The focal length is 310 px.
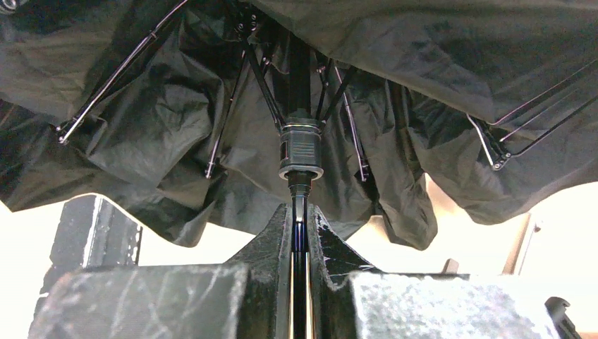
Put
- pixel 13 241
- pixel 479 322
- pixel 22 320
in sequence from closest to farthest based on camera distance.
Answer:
pixel 479 322 < pixel 22 320 < pixel 13 241

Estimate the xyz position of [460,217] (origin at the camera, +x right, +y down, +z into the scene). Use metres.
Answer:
(0.234, 0.066, 0.456)

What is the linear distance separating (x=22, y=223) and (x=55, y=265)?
0.084 meters

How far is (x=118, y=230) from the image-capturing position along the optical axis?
0.425 m

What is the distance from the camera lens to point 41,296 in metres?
0.383

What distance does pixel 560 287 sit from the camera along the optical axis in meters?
0.420

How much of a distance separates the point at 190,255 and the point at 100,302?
424 mm

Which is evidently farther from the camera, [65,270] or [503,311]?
[65,270]

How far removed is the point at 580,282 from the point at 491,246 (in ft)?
0.411

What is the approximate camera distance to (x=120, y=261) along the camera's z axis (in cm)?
41.0

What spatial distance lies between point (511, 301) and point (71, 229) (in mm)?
522

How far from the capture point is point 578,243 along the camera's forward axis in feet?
1.468

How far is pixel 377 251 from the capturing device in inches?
16.98

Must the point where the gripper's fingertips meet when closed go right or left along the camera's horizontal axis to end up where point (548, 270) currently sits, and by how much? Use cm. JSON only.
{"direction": "right", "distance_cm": 34.8}

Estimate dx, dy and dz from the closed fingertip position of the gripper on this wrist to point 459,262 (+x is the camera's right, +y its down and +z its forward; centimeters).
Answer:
(22.0, 9.9, 28.1)

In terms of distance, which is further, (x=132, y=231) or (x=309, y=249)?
(x=132, y=231)

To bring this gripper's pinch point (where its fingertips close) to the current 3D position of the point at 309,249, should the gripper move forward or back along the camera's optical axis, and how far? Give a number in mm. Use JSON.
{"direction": "back", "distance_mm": 57}

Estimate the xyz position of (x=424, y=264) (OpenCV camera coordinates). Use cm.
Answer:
(16.8, 12.7, 42.7)

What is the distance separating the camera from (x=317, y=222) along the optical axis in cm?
11.4

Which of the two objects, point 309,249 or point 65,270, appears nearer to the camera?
point 309,249

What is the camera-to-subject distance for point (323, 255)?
85mm

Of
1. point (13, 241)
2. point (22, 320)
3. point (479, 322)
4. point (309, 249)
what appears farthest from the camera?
point (13, 241)

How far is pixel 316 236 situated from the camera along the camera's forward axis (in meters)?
0.100

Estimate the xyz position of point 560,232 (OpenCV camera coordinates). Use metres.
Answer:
(0.384, 0.087, 0.453)

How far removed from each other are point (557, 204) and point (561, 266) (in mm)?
96

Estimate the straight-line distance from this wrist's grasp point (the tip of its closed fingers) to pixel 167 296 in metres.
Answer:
0.118

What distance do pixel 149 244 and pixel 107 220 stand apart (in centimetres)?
7.0
